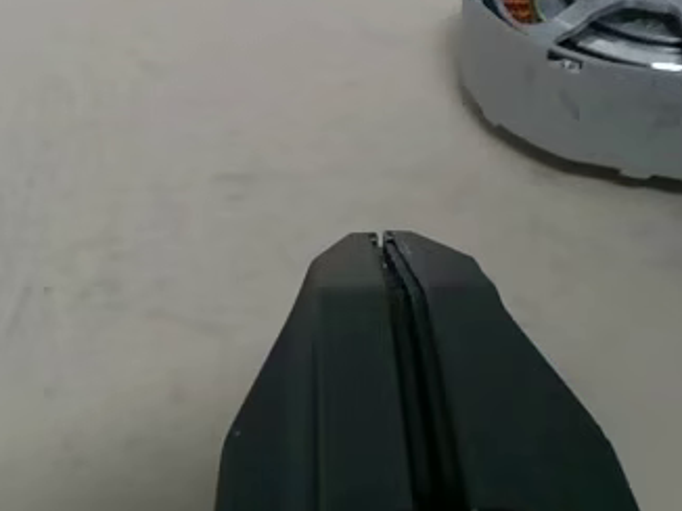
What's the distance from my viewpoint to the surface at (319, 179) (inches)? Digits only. 7.0
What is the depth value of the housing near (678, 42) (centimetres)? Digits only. 17.0
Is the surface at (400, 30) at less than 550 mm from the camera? Yes.
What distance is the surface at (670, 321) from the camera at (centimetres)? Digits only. 14.5
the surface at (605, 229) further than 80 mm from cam Yes.
